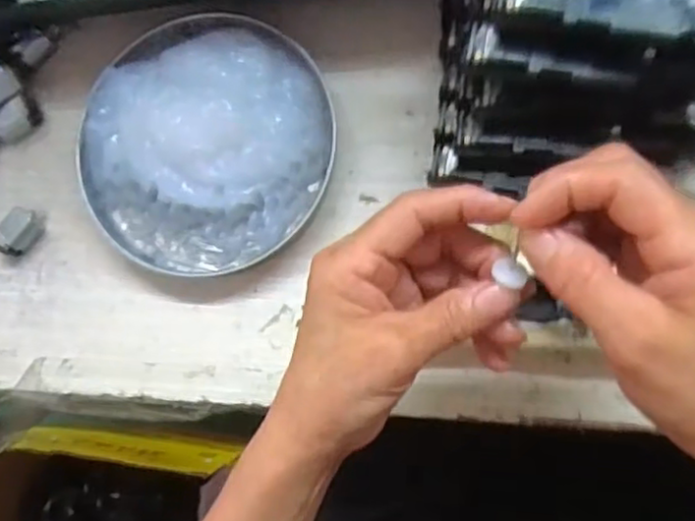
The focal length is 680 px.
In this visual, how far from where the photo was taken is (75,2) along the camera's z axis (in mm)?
391

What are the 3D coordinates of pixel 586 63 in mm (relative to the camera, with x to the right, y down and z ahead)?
(101, -81, 306)

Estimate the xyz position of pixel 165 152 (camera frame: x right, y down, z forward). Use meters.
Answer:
(-0.099, -0.056, 0.380)

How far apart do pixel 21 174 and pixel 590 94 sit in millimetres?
320

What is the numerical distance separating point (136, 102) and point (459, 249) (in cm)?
21.3

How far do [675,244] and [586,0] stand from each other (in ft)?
0.388

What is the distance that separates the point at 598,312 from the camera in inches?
8.98

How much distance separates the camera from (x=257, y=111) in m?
0.379

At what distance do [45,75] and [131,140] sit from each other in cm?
8.5

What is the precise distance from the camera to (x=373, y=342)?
0.806ft

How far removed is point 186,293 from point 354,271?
0.548ft

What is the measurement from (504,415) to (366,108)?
18.5 centimetres

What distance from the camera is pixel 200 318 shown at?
1.270 ft

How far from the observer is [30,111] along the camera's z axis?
42.1 cm

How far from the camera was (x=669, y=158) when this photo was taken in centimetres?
33.2

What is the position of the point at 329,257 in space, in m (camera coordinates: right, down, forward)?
(-0.007, 0.000, 0.258)

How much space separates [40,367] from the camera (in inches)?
15.37

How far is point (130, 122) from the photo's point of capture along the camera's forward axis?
1.274 ft
